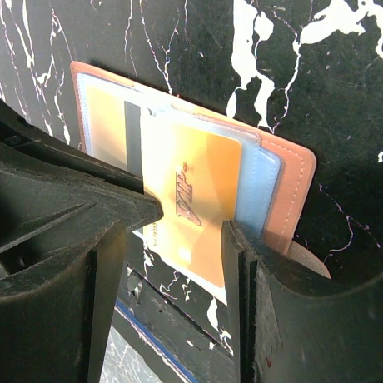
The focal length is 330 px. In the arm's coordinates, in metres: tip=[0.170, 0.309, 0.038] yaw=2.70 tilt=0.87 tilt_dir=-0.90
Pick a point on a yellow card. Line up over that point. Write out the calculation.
Yellow card: at (199, 194)
Where the gripper would land: (199, 211)
Error right in the image ≈ 0.000 m
Error up in the image ≈ 0.010 m
Image right, in the arm's axes = (cos(yaw), sin(yaw)) = (cos(2.70), sin(2.70)) = (-0.904, 0.427)
Image up, in the arm's axes = (-sin(yaw), cos(yaw)) = (-0.427, -0.904)
Move = error right * image right + error up * image up = 0.000 * (-0.904, 0.427) + 0.010 * (-0.427, -0.904) = (-0.004, -0.009) m
New position = tip + move = (0.170, 0.309) + (-0.004, -0.009) = (0.166, 0.300) m
Distance to move = sqrt((-0.004)^2 + (-0.009)^2) = 0.010 m
Lined up before the move (within 0.02 m)? 0.010 < 0.02, so yes
